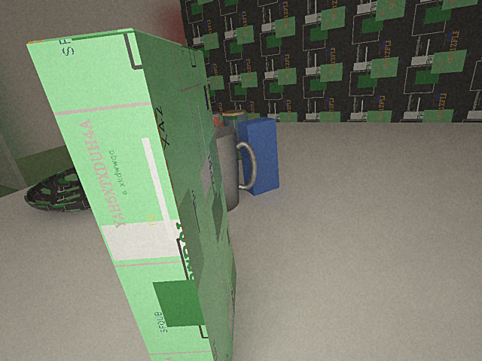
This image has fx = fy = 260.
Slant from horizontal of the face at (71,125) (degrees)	90
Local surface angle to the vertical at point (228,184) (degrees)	5
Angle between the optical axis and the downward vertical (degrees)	66
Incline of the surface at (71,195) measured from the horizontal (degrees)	0
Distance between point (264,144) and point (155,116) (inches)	14.7
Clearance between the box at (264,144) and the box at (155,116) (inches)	7.7
